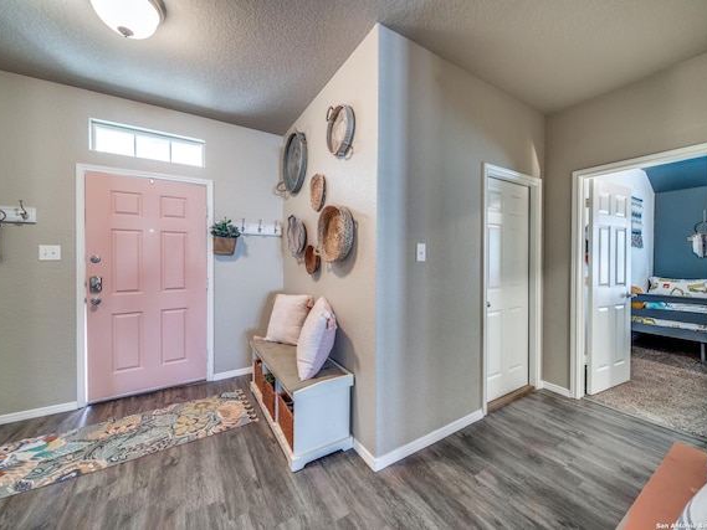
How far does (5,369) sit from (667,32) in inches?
198

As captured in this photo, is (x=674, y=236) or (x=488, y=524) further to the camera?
(x=674, y=236)

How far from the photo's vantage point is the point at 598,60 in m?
1.94

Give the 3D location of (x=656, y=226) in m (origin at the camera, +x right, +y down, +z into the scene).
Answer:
(4.98, -0.63, 4.59)

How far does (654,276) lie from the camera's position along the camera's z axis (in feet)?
15.0

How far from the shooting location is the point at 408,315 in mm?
1843

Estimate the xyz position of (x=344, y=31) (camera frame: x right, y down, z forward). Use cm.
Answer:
(-5, -142, 178)

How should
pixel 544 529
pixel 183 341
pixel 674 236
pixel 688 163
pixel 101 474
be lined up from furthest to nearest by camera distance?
pixel 674 236
pixel 688 163
pixel 183 341
pixel 101 474
pixel 544 529

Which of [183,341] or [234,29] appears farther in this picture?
[183,341]

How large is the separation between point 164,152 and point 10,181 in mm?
1043

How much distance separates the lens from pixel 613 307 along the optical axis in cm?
266

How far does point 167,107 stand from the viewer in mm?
2745

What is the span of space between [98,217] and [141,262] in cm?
47

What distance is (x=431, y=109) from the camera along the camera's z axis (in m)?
1.94

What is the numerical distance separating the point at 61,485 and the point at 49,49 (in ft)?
8.82

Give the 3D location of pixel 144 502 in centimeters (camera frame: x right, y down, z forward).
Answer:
(-107, 122, 155)

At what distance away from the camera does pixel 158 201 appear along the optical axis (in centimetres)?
274

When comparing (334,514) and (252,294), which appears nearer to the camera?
(334,514)

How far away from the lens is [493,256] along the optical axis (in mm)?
2412

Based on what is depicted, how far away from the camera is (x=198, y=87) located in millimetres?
2415

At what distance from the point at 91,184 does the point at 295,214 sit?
5.40 ft

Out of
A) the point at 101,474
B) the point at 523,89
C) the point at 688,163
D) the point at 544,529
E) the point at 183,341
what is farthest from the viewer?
the point at 688,163

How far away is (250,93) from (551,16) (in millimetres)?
2155
